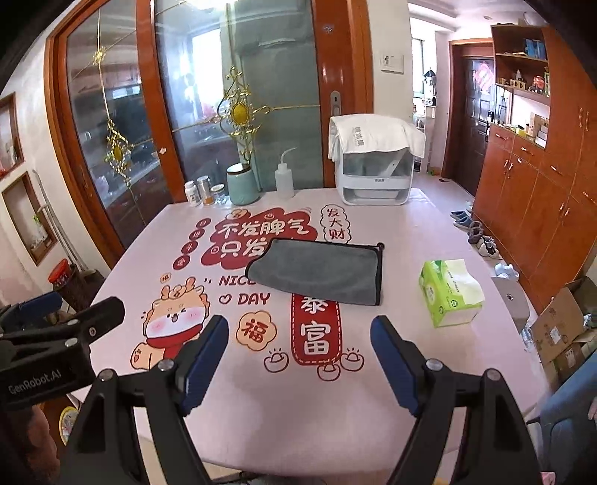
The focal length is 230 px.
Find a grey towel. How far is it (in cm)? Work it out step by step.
Pixel: (345, 273)
Endpoints: (247, 266), (381, 274)
Span in pixels = √((381 - 247)² + (274 - 266)²) = 134 px
True span ≈ 29.8 cm
Depth = focal length · true span / span in pixels = 230 · 29.8 / 134 = 51.1 cm
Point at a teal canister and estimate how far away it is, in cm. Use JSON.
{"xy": [243, 191], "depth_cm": 77.5}
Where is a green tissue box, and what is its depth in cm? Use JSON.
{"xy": [455, 297], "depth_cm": 35.0}
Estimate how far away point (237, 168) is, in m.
0.755
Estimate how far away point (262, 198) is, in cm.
84.2
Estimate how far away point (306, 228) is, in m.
0.664
